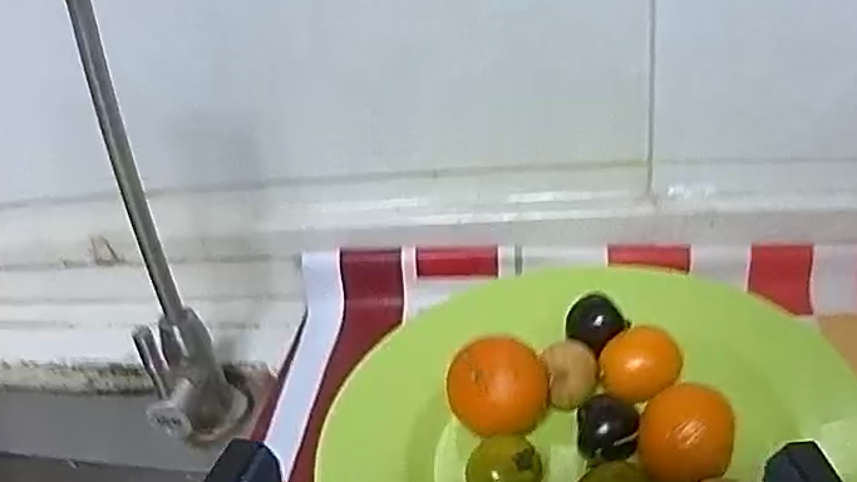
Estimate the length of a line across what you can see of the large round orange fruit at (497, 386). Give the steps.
True size ≈ 3.9 cm
Edge pixels: (446, 386), (546, 386)
Size in the image = 546 − 446 = 100 px
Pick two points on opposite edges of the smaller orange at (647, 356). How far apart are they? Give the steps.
True size ≈ 3.4 cm
Edge pixels: (604, 386), (673, 340)
Size in the image = √((673 − 604)² + (386 − 340)²) = 83 px
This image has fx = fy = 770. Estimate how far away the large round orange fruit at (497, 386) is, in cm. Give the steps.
Distance from the camera = focal length × true size / size in the image = 770 × 3.9 / 100 = 30.0 cm
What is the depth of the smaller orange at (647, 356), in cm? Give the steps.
Distance from the camera = focal length × true size / size in the image = 770 × 3.4 / 83 = 31.5 cm
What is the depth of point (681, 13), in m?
0.339
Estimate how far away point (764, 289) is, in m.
0.382
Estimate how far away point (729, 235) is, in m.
0.383
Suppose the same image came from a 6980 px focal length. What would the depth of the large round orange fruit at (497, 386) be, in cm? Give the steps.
Distance from the camera = focal length × true size / size in the image = 6980 × 3.9 / 100 = 272.2 cm
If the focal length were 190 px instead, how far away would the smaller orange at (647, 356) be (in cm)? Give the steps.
Distance from the camera = focal length × true size / size in the image = 190 × 3.4 / 83 = 7.8 cm
